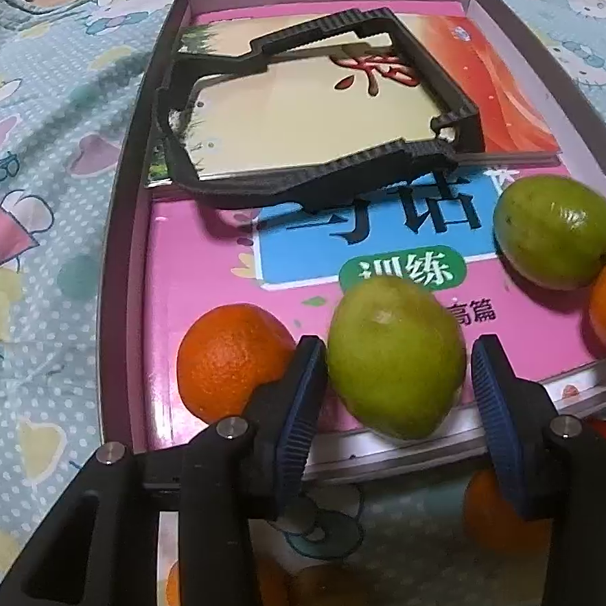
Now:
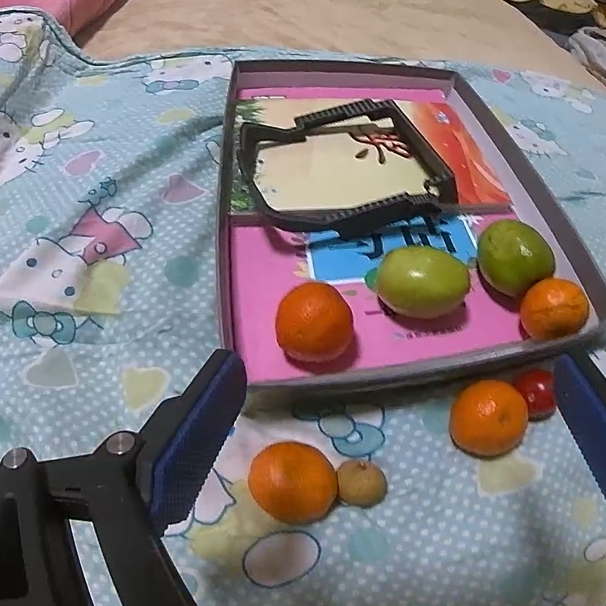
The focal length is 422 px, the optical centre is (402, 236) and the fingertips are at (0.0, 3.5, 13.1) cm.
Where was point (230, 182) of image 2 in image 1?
[151, 138]
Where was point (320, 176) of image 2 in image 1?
[280, 118]
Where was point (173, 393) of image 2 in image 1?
[68, 464]
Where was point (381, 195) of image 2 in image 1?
[364, 144]
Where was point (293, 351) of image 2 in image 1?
[202, 412]
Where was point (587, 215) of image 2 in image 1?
out of view
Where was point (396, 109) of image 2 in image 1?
[394, 21]
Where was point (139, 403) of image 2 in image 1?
[37, 471]
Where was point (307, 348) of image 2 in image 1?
[222, 410]
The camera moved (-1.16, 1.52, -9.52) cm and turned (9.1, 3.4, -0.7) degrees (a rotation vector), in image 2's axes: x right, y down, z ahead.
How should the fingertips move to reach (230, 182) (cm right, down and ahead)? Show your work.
Same point in image 1: (151, 138)
Lens distortion: too large to triangulate
Depth by eye: about 26.0 cm
Right of the camera: about -11.4 cm
Down from the camera: about -3.6 cm
Offset = (right, down, depth) - fingertips = (-11.4, -3.6, 26.0) - (0.0, 3.5, 13.1) = (-11.4, -7.1, 12.9) cm
Between the fingers? no
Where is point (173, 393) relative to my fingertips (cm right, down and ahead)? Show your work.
Same point in image 1: (68, 464)
Lens distortion: too large to triangulate
Depth by eye: about 17.1 cm
Right of the camera: about -11.0 cm
Down from the camera: about 7.5 cm
Offset = (right, down, depth) - fingertips = (-11.0, 7.5, 17.1) - (0.0, 3.5, 13.1) = (-11.0, 4.0, 4.0) cm
Between the fingers? no
